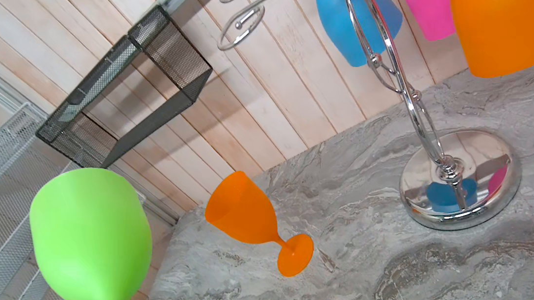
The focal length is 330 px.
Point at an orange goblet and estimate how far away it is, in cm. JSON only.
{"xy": [241, 214], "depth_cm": 44.7}
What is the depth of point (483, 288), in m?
0.35
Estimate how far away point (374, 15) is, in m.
0.35
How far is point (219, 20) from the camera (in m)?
0.60
